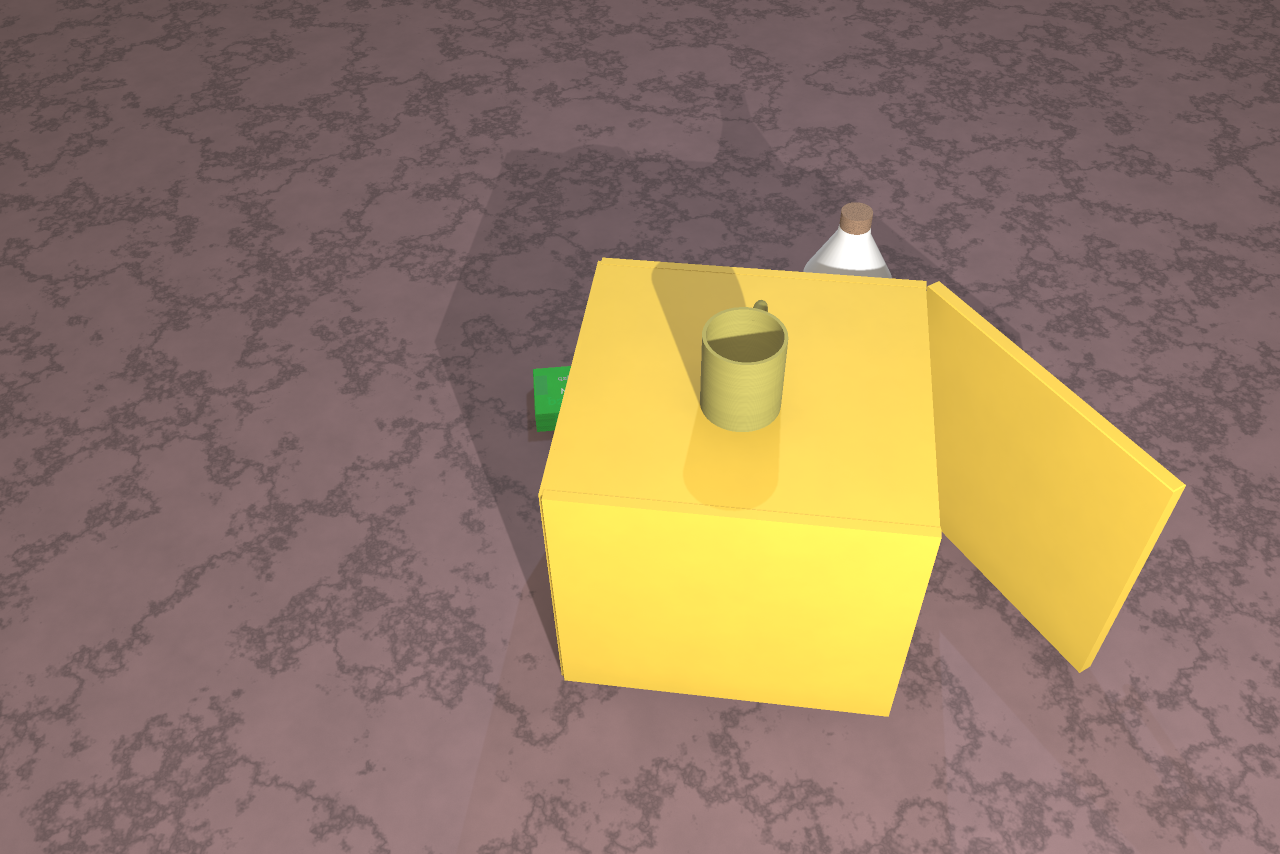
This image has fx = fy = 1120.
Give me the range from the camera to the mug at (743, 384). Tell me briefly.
It's roughly 87.8 centimeters from the lens.
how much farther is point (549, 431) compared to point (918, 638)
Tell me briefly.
By about 19.8 centimeters.
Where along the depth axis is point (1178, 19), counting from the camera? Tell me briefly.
Depth: 193.6 centimeters.
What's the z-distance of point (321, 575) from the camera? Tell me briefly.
Roughly 116.1 centimeters.
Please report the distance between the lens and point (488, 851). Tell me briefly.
Its depth is about 96.0 centimeters.
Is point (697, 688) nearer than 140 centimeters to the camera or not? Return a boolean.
true
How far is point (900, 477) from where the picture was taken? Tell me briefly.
Estimated at 88.2 centimeters.
